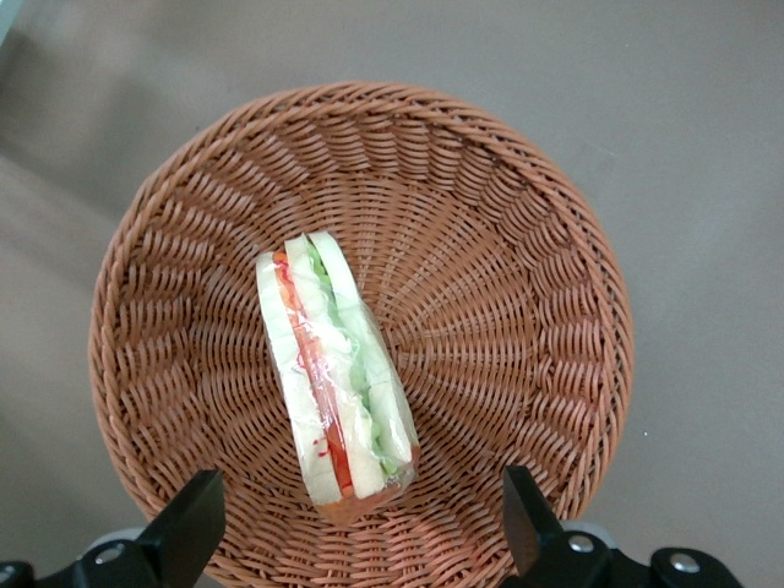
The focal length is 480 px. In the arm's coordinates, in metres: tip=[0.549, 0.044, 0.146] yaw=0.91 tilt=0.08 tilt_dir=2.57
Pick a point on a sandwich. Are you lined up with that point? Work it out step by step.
Sandwich: at (331, 380)
Where the gripper would land: (366, 419)
Error right in the picture ≈ -0.017 m
Error up in the picture ≈ 0.014 m
Picture right, in the arm's axes = (cos(yaw), sin(yaw)) = (cos(0.91), sin(0.91)) = (0.614, 0.790)
Picture up, in the arm's axes = (-sin(yaw), cos(yaw)) = (-0.790, 0.614)
Move = error right · picture right + error up · picture up = -0.017 · (0.614, 0.790) + 0.014 · (-0.790, 0.614) = (-0.021, -0.005) m
New position = tip + move = (0.549, 0.044) + (-0.021, -0.005) = (0.528, 0.039) m
Length of the move = √((-0.021)² + (-0.005)²) = 0.022 m
Lined up (within 0.02 m)? 0.022 ≥ 0.02, so no
